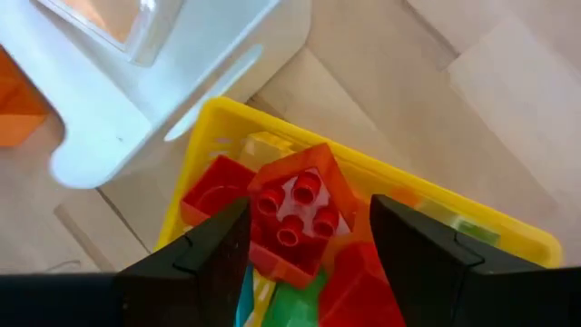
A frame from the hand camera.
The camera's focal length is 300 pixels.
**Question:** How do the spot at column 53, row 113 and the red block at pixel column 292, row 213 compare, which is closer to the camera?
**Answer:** the red block at pixel column 292, row 213

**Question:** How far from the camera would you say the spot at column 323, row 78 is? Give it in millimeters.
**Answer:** approximately 172 mm

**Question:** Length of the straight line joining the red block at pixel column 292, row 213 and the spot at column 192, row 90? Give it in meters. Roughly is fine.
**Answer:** approximately 0.06 m

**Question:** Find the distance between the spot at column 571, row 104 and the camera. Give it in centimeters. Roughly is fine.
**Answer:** approximately 15 cm

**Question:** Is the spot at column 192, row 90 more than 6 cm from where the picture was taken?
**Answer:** yes

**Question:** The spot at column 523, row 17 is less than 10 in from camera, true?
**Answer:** yes

